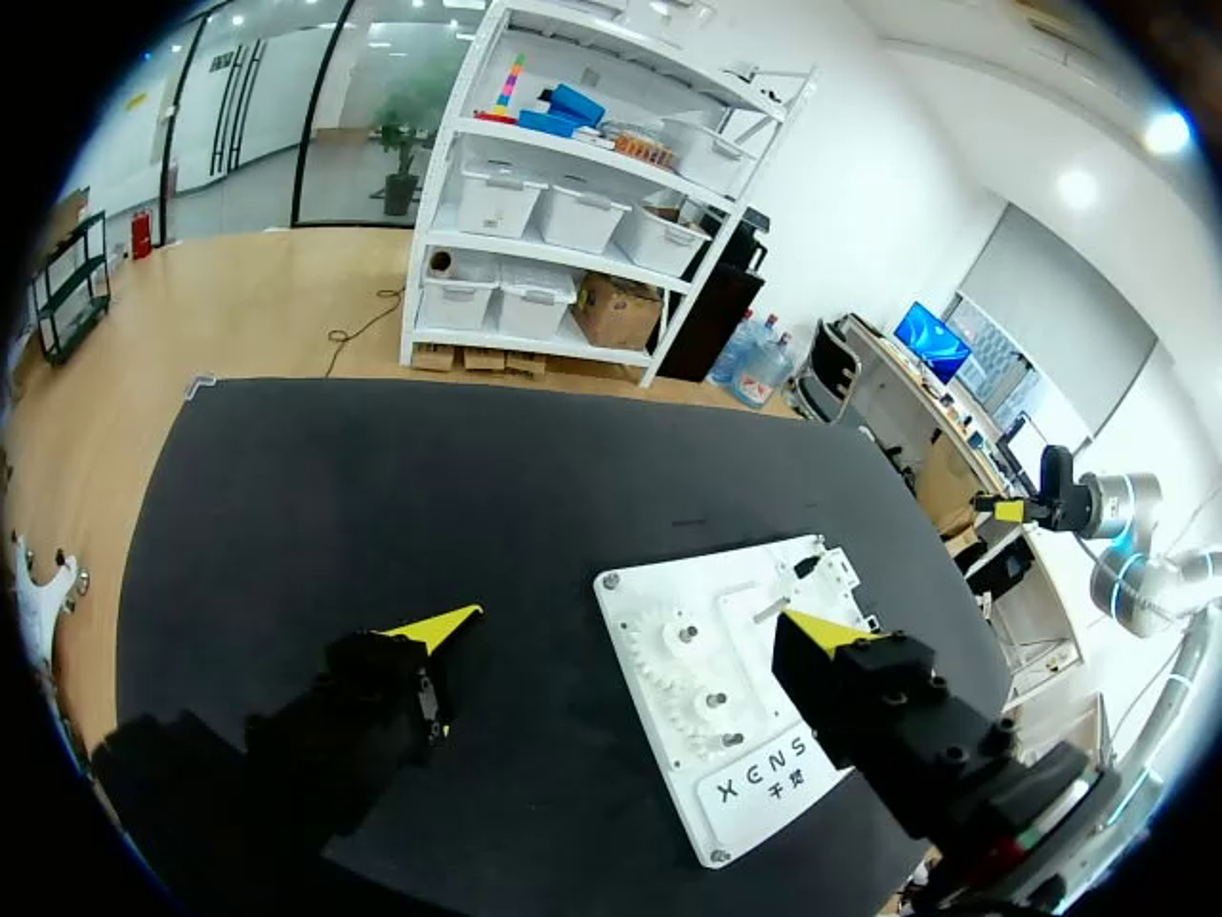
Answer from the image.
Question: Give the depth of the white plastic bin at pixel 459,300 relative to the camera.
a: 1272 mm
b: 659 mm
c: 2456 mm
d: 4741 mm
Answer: a

